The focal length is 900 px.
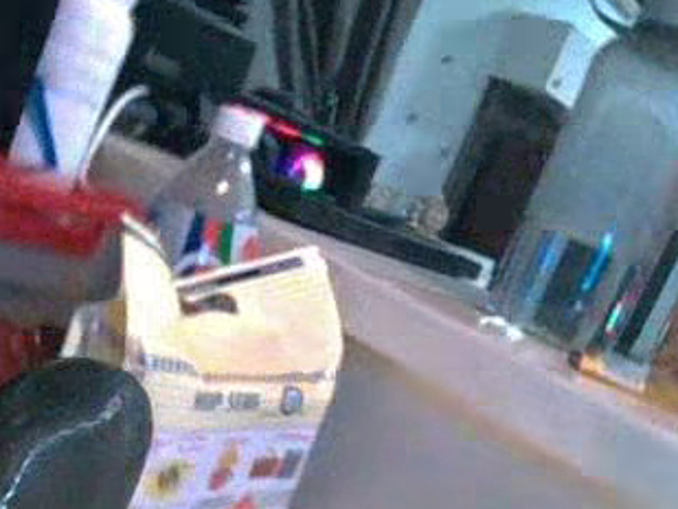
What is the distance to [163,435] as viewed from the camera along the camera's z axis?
422 mm

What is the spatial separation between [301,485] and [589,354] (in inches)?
7.79

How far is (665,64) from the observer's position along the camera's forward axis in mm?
572

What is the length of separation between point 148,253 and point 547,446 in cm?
22.3

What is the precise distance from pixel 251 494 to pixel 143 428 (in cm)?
41.0

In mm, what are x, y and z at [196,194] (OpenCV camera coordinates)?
(-84, -35, 525)

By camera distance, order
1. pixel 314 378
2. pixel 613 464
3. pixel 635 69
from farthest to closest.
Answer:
pixel 635 69 > pixel 314 378 > pixel 613 464

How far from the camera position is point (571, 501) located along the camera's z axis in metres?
0.448

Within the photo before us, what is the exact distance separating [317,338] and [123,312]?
5.18 inches

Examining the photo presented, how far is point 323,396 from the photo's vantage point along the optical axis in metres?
0.504

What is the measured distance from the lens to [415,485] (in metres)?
0.509

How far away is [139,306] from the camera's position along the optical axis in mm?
424

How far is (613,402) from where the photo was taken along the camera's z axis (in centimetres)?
42.7

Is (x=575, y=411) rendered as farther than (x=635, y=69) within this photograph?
No

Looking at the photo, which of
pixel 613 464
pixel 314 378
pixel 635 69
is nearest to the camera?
pixel 613 464

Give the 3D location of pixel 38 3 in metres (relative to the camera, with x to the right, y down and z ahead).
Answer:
(-0.181, -0.151, 0.549)

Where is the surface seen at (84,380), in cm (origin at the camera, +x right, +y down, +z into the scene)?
(-2.6, 1.3, 9.1)

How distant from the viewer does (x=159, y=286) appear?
444 millimetres

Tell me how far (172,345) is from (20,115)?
22.9 centimetres

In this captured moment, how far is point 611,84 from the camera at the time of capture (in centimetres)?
59.0

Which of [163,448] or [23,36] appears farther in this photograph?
[23,36]

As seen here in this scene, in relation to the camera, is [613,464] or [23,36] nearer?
[613,464]
